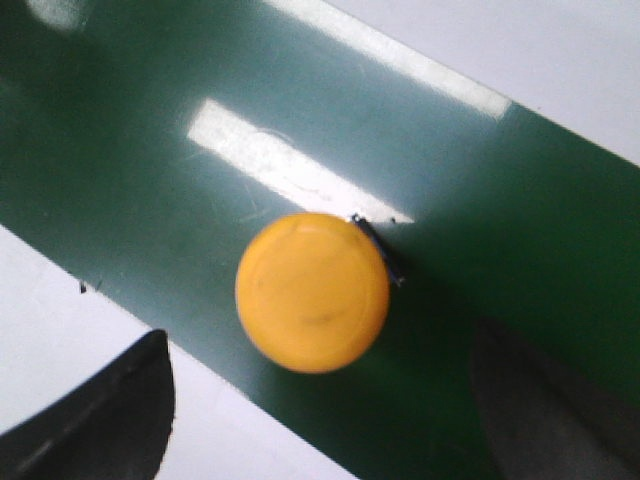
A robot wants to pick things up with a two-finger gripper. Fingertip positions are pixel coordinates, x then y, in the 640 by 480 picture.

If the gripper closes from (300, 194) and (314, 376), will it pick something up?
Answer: Yes

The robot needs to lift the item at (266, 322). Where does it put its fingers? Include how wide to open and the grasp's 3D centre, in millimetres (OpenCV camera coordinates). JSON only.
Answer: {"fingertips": [[278, 192], [372, 378]], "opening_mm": 63, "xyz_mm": [2, 17, 149]}

